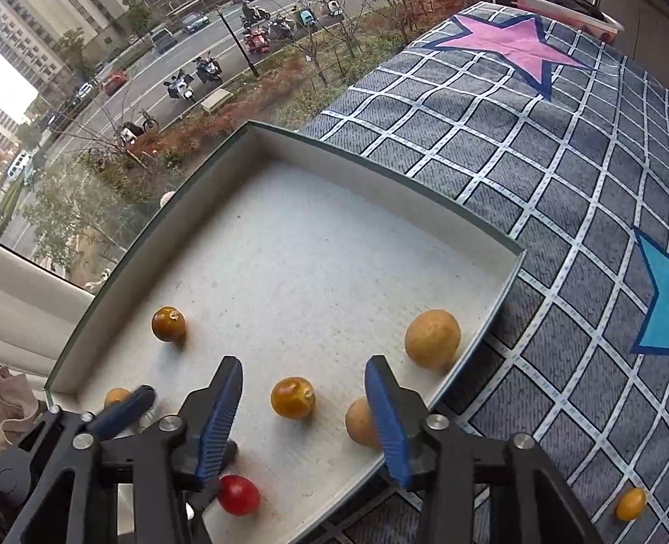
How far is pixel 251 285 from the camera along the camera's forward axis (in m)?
0.186

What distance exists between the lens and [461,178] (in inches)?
7.28

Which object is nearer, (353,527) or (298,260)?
(353,527)

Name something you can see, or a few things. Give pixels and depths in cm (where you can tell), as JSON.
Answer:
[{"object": "red tomato", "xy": [238, 494], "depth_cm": 11.8}, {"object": "checked cloth", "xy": [560, 185]}, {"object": "white shallow box", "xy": [517, 253], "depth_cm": 12.6}, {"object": "bowl", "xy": [566, 4]}, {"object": "orange tomato", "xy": [292, 397], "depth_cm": 13.6}]

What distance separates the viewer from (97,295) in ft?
0.587

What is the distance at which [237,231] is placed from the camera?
0.684ft

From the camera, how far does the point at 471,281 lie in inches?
6.11

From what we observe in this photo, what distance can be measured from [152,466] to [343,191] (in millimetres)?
184

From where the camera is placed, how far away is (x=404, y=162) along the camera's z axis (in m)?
0.202

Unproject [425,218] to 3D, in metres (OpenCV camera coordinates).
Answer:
(0.051, -0.030, 0.165)

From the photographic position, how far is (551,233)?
0.155 meters

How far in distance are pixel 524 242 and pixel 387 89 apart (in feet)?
0.588

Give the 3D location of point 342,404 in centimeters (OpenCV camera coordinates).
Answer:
(0.5, 6.6, 14.4)

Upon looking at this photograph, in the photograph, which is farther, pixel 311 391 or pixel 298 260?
pixel 298 260

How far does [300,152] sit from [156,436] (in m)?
0.189

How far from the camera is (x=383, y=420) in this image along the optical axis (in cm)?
9.0

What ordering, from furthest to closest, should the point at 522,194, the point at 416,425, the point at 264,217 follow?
the point at 264,217, the point at 522,194, the point at 416,425

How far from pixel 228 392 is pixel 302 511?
0.089 meters
